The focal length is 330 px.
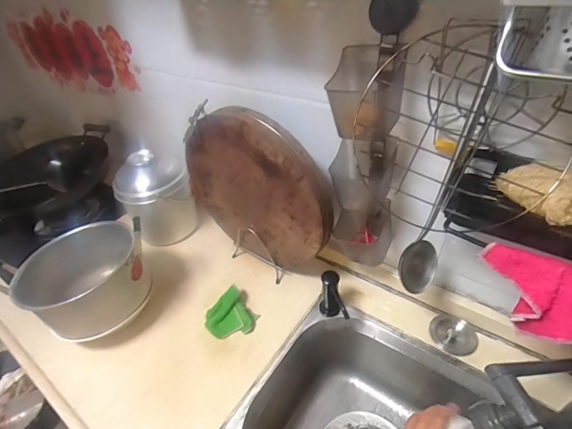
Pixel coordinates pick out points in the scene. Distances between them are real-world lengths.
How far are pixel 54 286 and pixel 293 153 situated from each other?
2.229 ft

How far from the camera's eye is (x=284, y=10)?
1.762ft

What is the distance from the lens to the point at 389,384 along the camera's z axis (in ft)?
2.58

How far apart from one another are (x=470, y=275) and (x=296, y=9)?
0.59 meters

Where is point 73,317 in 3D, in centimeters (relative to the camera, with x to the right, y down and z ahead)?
(-40.4, 19.6, 62.5)

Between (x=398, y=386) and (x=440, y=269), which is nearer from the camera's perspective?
(x=440, y=269)

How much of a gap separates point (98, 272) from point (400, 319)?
746mm

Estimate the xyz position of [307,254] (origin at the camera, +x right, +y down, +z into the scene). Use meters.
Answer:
(0.046, 0.088, 0.719)

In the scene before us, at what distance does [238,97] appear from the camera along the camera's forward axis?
30.15 inches

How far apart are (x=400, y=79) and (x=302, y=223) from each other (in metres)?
0.30

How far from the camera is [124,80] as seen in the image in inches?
40.73

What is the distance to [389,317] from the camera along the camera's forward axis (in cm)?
72.9

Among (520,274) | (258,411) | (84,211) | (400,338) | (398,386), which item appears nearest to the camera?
(520,274)

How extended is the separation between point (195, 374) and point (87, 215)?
79.8 cm

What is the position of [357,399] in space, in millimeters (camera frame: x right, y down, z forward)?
(173, 445, 794)

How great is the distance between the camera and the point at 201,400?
2.025 feet

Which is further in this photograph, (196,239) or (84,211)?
(84,211)

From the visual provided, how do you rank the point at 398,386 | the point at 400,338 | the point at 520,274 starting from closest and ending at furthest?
the point at 520,274 < the point at 400,338 < the point at 398,386

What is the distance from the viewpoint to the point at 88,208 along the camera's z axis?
1.15 m

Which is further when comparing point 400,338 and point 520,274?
point 400,338

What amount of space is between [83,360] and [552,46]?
0.88 meters

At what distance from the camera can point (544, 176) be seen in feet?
1.31

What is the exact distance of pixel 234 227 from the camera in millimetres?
821
